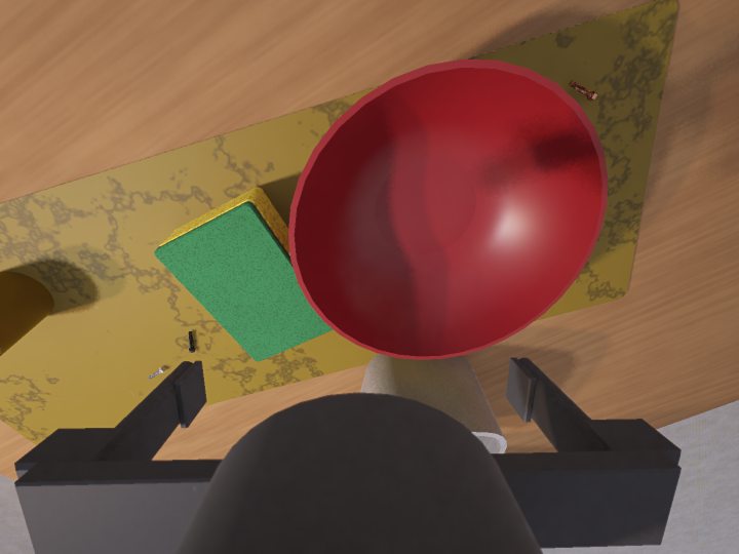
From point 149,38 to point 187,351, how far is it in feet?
0.724

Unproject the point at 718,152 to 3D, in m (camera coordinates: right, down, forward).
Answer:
(0.245, -0.087, 0.238)

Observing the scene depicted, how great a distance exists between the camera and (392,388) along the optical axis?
0.272m

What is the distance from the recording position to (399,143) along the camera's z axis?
20.7 centimetres

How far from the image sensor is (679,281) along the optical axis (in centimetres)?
29.7

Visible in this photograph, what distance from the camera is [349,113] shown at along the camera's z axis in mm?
149

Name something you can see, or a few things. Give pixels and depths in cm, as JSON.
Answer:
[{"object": "bolt", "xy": [191, 343], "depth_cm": 27.9}, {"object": "sponge", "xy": [244, 275], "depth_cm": 21.5}, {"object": "bowl", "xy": [448, 209], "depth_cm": 23.7}]

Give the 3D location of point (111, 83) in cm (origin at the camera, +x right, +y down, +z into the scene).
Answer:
(-14.2, -10.6, 18.7)

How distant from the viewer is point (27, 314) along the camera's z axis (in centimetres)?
22.8

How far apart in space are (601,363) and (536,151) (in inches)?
10.24

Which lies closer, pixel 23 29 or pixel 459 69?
pixel 459 69

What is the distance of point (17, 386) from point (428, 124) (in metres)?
0.393

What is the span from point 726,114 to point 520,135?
0.156 metres

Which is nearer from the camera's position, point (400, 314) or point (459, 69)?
point (459, 69)

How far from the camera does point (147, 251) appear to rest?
9.36 inches

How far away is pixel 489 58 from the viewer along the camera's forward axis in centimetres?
19.5

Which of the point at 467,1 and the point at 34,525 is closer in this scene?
the point at 34,525

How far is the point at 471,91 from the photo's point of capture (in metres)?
0.171
